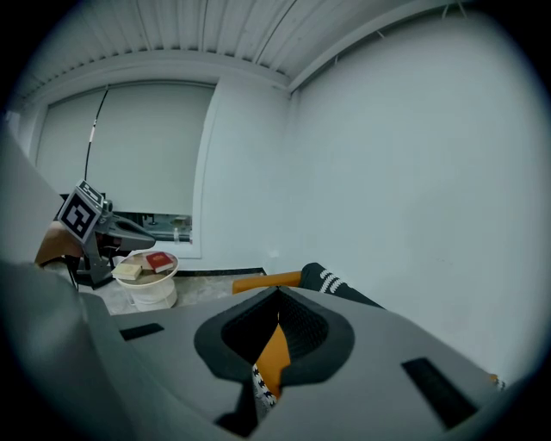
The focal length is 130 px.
[request] closer one? the point at <375, 201> / the point at <343, 146>
[reply] the point at <375, 201>
[request] From the point at <256, 135>, how far is the point at <247, 112>?
[reply] about 0.32 m
[request] Is the point at <247, 112> or is the point at <380, 218> the farther one from the camera?
[reply] the point at <247, 112>
[request] How far from the point at <343, 146> is the point at <375, 201>?
[reply] about 0.49 m
[request] How far off is the point at <259, 177> from whoever took this picture?
[reply] about 1.47 m
